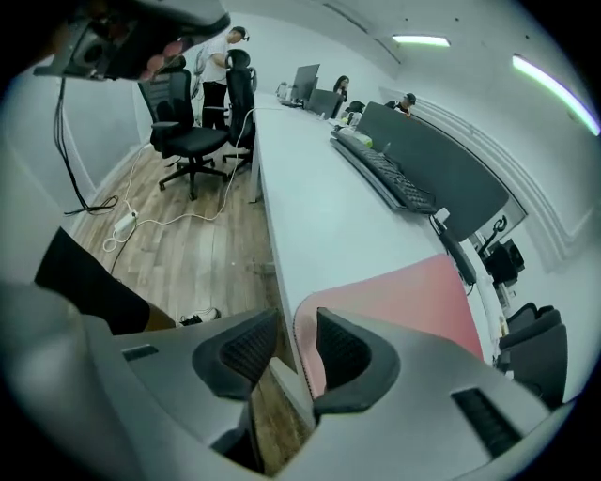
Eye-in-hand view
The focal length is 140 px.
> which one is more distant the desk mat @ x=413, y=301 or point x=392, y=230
Point x=392, y=230.
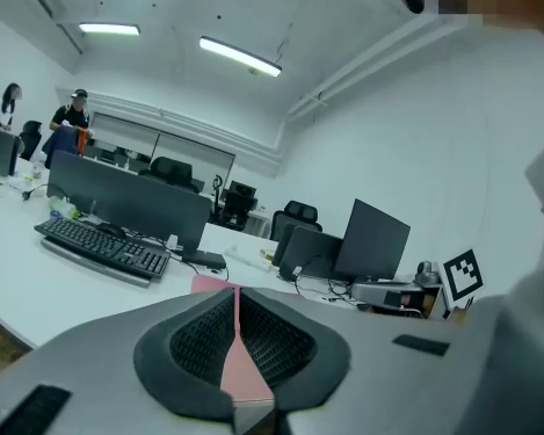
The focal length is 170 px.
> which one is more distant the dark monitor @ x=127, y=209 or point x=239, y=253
Point x=239, y=253.
